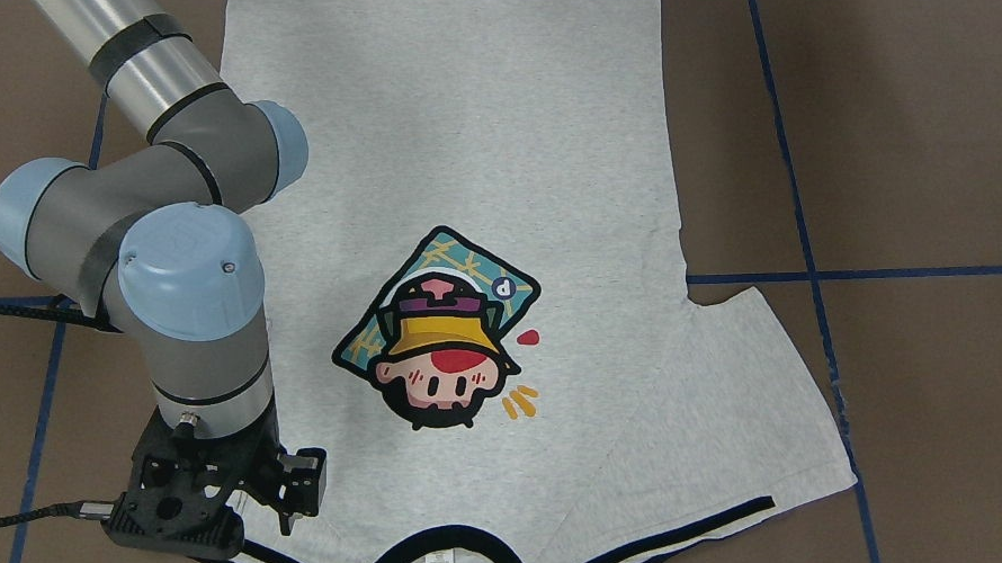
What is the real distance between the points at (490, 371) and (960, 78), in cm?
69.4
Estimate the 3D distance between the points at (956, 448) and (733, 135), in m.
0.40
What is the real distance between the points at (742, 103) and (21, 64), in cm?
86.6
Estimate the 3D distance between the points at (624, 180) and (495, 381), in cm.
27.2
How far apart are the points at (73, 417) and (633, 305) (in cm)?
57.4
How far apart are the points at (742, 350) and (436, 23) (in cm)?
52.8
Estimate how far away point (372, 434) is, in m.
0.77
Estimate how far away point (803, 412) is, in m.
0.79
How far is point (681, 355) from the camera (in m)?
0.81
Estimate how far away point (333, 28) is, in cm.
96.1
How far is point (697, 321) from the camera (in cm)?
81.9
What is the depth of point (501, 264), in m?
0.84
